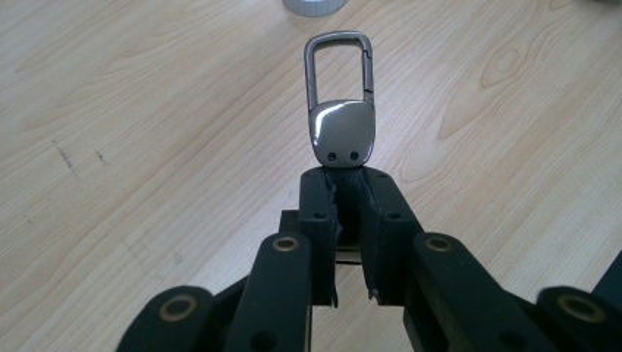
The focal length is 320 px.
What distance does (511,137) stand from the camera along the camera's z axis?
225 millimetres

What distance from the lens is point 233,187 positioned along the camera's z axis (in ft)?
0.737

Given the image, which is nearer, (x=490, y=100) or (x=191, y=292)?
(x=191, y=292)

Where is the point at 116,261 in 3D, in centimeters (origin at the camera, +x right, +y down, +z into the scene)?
(-13.1, 5.8, 21.2)

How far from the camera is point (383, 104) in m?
0.238

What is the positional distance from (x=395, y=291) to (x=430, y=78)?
20.3 centimetres

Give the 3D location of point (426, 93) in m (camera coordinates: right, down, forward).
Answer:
(0.087, -0.063, 0.239)

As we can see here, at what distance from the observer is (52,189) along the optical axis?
0.230m

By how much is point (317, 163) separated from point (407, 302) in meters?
0.155

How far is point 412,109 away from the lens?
23.6cm

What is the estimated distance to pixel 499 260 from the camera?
200 millimetres

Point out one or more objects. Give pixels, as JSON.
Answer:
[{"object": "silver carabiner key clip", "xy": [341, 103]}]

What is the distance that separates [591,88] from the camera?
0.234m

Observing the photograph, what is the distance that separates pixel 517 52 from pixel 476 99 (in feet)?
0.183

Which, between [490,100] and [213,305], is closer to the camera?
[213,305]

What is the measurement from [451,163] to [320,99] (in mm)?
106

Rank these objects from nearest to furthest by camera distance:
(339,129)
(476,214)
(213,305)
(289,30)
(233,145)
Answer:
(213,305) → (339,129) → (476,214) → (233,145) → (289,30)

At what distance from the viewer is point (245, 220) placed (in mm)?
217
